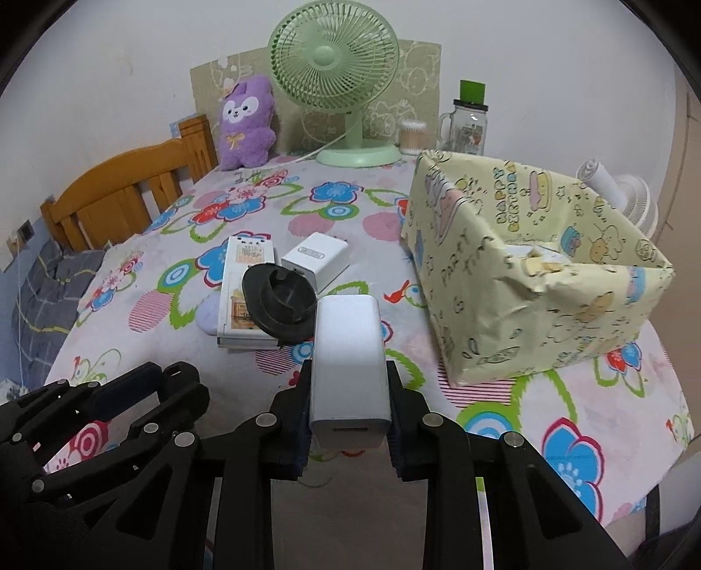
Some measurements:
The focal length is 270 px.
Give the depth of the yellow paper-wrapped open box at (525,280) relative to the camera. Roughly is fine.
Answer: 81mm
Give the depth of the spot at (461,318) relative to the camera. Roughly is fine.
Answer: 124mm
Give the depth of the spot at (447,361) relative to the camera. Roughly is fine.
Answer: 150mm
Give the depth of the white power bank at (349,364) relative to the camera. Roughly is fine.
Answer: 94mm
